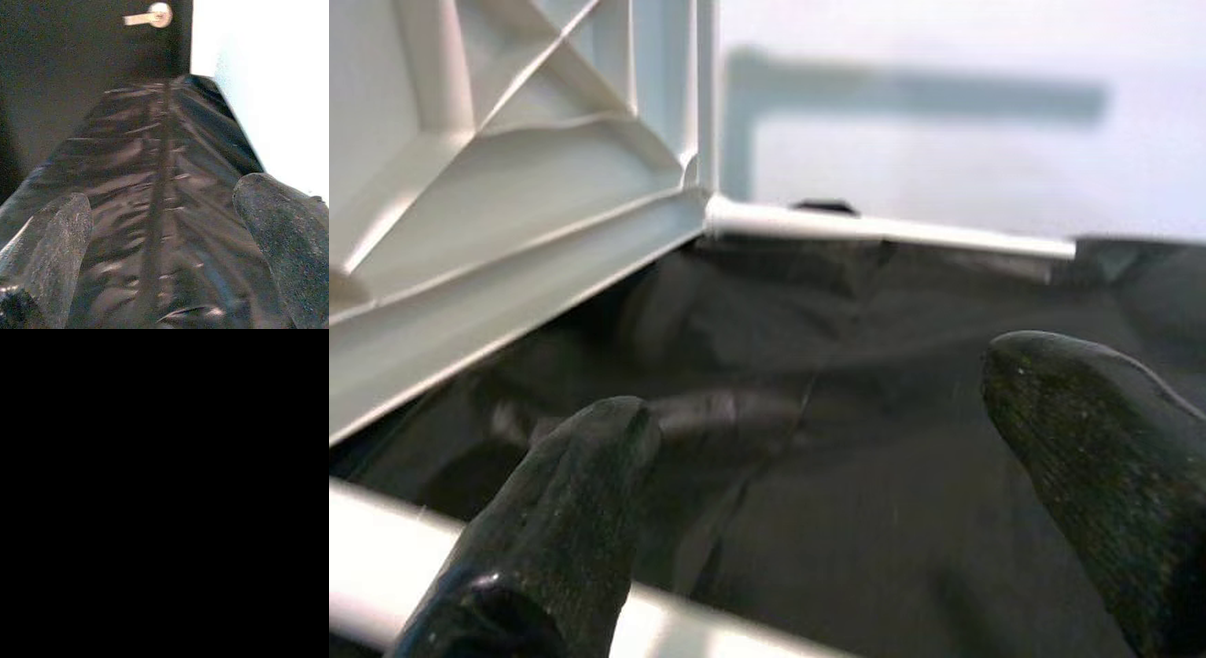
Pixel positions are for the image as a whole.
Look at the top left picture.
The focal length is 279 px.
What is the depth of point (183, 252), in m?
0.228
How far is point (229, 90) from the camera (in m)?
0.472
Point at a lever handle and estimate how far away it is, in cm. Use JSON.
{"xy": [149, 15], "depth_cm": 79.5}
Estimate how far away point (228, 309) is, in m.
0.186
